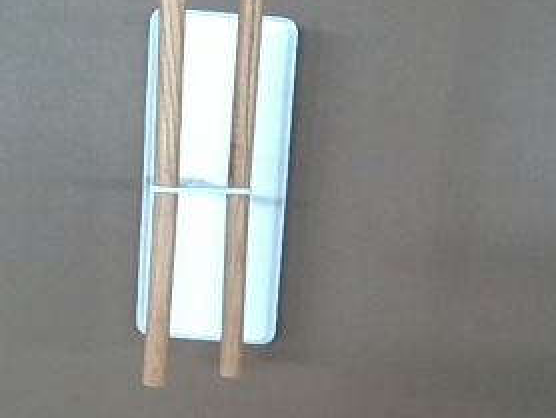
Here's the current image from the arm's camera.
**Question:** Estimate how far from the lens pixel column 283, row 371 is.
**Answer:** approximately 59.4 centimetres

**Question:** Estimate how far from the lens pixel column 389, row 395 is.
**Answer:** approximately 59.2 centimetres

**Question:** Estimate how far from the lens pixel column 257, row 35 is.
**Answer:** approximately 47.8 centimetres

